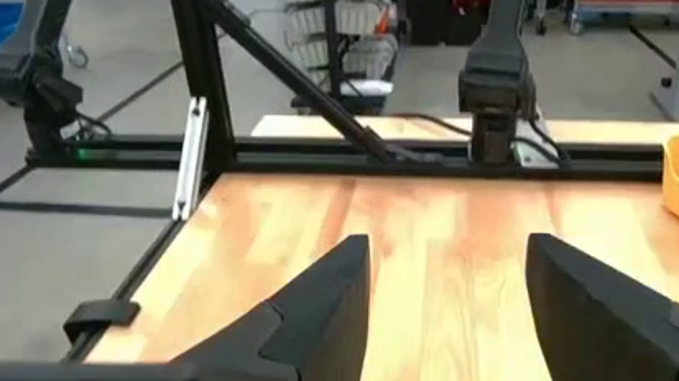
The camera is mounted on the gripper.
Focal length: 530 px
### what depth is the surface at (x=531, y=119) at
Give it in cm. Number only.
64.7

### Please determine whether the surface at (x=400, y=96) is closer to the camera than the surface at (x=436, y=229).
no

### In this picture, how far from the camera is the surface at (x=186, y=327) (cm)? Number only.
47.9

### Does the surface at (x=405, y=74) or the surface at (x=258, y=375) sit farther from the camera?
surface at (x=405, y=74)

